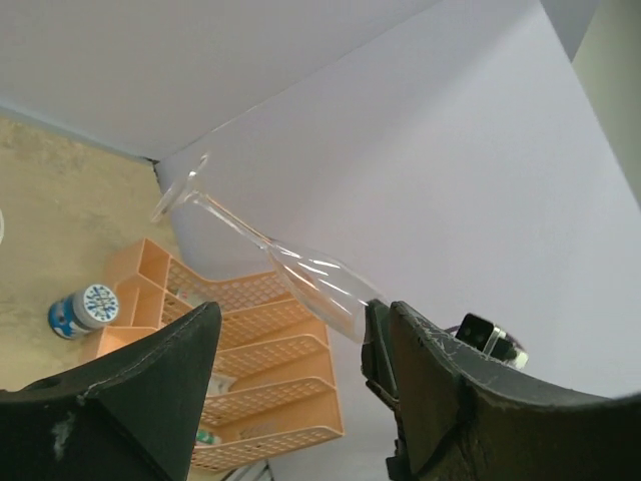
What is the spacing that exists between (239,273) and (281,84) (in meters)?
0.45

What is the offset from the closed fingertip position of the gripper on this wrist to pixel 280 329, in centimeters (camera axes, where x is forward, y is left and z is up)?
(67.3, 8.6, -15.4)

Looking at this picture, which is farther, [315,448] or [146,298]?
[315,448]

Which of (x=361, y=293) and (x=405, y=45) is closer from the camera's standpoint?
(x=361, y=293)

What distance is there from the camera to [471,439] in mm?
67

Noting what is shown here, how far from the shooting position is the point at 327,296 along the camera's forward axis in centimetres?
34.0

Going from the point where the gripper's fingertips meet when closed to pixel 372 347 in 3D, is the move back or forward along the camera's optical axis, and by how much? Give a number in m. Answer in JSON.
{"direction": "forward", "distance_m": 0.199}

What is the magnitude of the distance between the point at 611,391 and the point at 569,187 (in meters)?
0.39

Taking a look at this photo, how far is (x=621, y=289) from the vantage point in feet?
2.36

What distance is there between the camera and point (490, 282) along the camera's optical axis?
30.66 inches

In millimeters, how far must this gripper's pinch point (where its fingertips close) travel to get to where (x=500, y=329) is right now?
327

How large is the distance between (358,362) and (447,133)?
0.51m

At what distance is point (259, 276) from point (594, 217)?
663mm

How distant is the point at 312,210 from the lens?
0.88 metres

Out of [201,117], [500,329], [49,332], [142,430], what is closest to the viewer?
[142,430]

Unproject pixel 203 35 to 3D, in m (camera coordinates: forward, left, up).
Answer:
(0.673, 0.212, 0.363)

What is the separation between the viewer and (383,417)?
80.1 centimetres

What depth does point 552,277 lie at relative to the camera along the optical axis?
75.0 cm

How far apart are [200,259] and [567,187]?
81.0 centimetres

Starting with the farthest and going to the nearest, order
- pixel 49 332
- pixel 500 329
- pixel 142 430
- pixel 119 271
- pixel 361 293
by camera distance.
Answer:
pixel 119 271 > pixel 49 332 > pixel 500 329 > pixel 361 293 > pixel 142 430

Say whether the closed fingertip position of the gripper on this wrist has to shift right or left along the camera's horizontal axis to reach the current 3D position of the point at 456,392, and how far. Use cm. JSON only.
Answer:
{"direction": "right", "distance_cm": 3.3}

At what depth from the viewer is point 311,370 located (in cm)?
75.1

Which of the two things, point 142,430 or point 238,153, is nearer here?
point 142,430

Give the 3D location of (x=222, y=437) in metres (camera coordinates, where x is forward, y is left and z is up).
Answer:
(0.753, 0.200, -0.376)

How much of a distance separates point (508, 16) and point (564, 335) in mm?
637

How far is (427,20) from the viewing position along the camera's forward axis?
82.0 centimetres

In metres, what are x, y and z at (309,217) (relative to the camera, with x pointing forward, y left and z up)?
(0.882, 0.035, 0.059)
